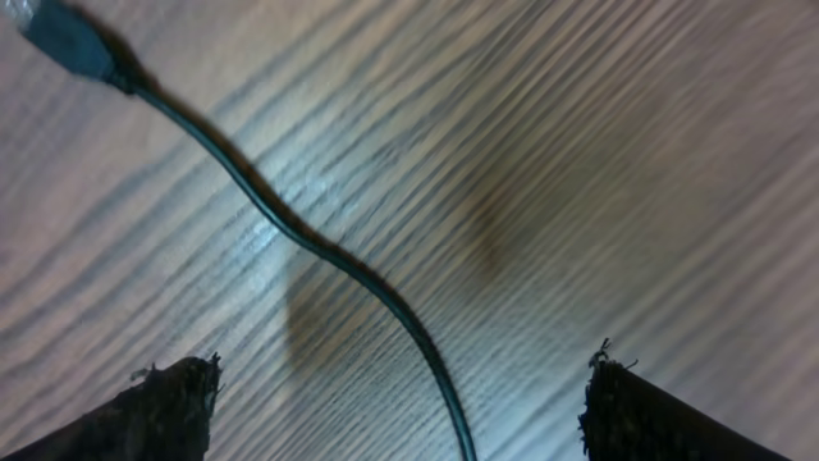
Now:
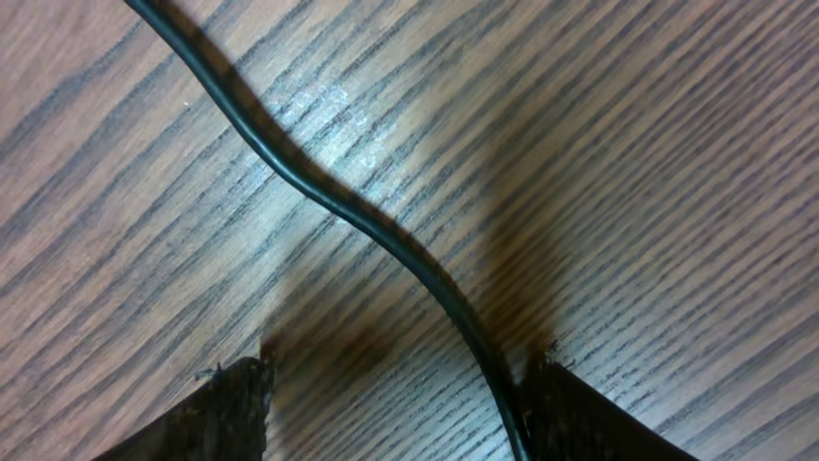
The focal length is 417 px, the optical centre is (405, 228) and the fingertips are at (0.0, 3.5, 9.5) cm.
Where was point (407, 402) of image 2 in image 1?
[371, 396]
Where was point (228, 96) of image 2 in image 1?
[245, 186]
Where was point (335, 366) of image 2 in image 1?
[319, 371]
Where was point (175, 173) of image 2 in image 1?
[205, 238]
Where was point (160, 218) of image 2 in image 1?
[193, 270]
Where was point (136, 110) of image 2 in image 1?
[179, 197]
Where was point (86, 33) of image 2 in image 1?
[147, 147]
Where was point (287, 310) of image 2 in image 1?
[284, 332]
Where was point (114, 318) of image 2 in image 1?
[155, 344]
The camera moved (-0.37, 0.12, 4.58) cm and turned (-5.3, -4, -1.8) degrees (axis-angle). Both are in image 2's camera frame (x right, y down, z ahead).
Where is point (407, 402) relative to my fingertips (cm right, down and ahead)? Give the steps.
In image 1: (371, 396)
Lens distortion: small
Corrected for the turn = (371, 396) rotated by (5.3, 4, 1.8) degrees = (396, 351)
Disparity in y = 351 − 402 = -51 px
Pixels from centre = 351 − 228 = 123 px
Depth = (focal length × move down − pixels from centre × move ahead) ÷ disparity = (417 × 0.12 − 123 × 4.58) ÷ (-51) = (50.04 − 563.34) ÷ (-51) = -513.3 ÷ (-51) = 10.1 cm
Right of the camera = (x − centre x) × depth ÷ focal length = (407 − 405) × 10.1 ÷ 417 = 0.0 cm
Down from the camera = (y − centre y) × depth ÷ focal length = (402 − 228) × 10.1 ÷ 417 = 4.2 cm
Offset = (right, down, depth) − fingertips = (0.0, 4.2, 10.1) − (0.0, 3.5, 9.5) = (0.0, 0.7, 0.6) cm
Would closing now pinch that exact spot? yes
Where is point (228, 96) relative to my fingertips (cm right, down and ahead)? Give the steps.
In image 1: (245, 186)
Lens distortion: small
Corrected for the turn = (245, 186) rotated by (5.3, 4, 1.8) degrees = (278, 143)
Disparity in x = 278 − 228 = 50 px
Pixels from centre = 278 − 405 = -127 px
Depth = (focal length × move right − pixels from centre × move ahead) ÷ disparity = (417 × (-0.37) − (-127) × 4.58) ÷ 50 = (-154.29 − (-581.66)) ÷ 50 = 427.37 ÷ 50 = 8.5 cm
Right of the camera = (x − centre x) × depth ÷ focal length = (228 − 405) × 8.5 ÷ 417 = -3.6 cm
Down from the camera = (y − centre y) × depth ÷ focal length = (96 − 228) × 8.5 ÷ 417 = -2.7 cm
Offset = (right, down, depth) − fingertips = (-3.6, -2.7, 8.5) − (0.0, 3.5, 9.5) = (-3.6, -6.2, -1.0) cm
Would closing now pinch that exact spot? no
